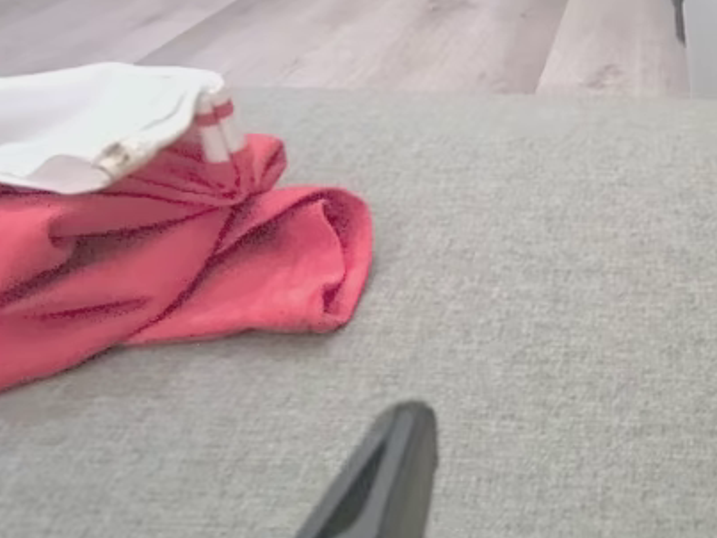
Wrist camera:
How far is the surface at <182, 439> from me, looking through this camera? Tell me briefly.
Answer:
The surface at <182, 439> sits about 219 millimeters away.
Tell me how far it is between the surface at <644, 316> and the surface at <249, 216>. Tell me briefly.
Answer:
My estimate is 123 millimeters.
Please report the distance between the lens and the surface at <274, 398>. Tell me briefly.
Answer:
226 millimeters, roughly.
